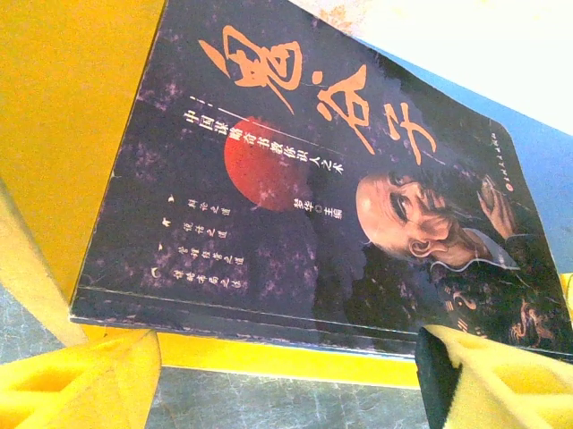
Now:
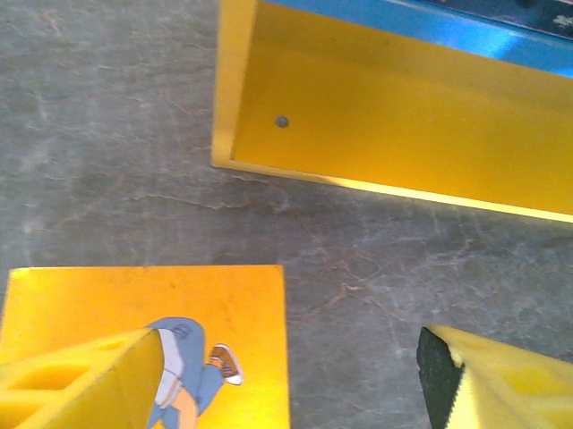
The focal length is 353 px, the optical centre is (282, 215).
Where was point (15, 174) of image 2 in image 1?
out of view
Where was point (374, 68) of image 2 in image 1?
hidden
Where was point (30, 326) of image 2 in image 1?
out of view
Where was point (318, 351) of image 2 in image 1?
out of view
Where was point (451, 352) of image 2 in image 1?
on the gripper
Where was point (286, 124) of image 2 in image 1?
hidden
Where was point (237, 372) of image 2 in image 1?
out of view
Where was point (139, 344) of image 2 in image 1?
on the gripper
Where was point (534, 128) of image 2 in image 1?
hidden
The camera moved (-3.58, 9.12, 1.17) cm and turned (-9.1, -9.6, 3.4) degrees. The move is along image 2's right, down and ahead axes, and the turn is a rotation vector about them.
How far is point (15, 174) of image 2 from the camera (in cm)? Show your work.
In image 1: out of view, so can't triangulate
Depth by eye ≈ 20.7 cm
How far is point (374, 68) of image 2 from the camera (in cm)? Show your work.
In image 1: hidden, so can't triangulate
Depth by eye ≈ 27.5 cm
